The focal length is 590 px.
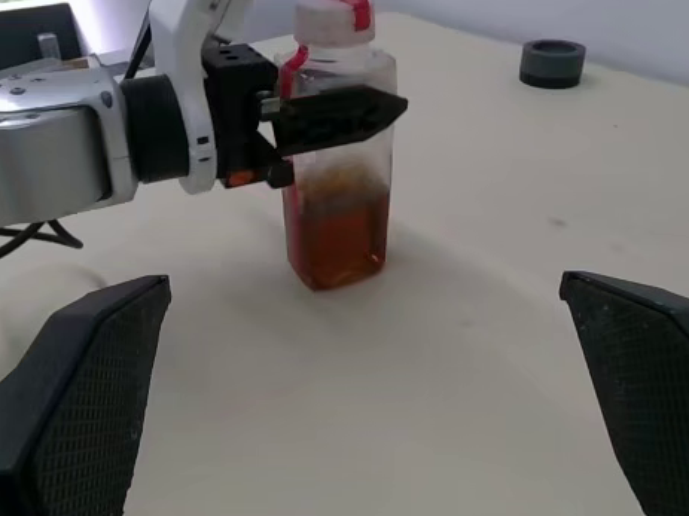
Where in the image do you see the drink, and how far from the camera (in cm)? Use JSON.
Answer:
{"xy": [334, 235], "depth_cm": 31.9}

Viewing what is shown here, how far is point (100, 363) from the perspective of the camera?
7.1cm

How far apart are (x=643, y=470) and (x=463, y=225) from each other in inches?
12.01

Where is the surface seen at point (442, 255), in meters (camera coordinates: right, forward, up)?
(0.058, 0.355, 0.002)

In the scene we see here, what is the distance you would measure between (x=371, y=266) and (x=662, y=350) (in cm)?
26.3

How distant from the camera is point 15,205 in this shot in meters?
0.227

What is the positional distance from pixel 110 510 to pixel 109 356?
0.77 inches

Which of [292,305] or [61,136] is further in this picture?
[292,305]

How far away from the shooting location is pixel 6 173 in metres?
0.220

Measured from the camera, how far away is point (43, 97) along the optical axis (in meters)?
0.229

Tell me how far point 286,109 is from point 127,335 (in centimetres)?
19.9

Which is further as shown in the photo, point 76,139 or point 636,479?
point 76,139

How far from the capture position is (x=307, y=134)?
0.888ft

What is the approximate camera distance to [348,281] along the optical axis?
0.337 meters

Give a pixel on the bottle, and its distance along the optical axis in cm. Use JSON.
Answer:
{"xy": [337, 164], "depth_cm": 29.1}

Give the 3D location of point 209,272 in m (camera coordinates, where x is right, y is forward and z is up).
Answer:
(-0.080, 0.341, -0.009)

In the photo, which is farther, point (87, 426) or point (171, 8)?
point (171, 8)

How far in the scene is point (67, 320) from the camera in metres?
0.074

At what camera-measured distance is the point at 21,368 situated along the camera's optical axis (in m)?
0.066
